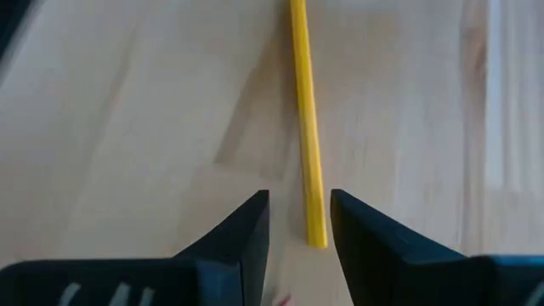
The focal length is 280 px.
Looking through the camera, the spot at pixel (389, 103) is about 128 mm away.
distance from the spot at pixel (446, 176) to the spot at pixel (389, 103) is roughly 41 mm
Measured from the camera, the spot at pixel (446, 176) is 123 mm away.
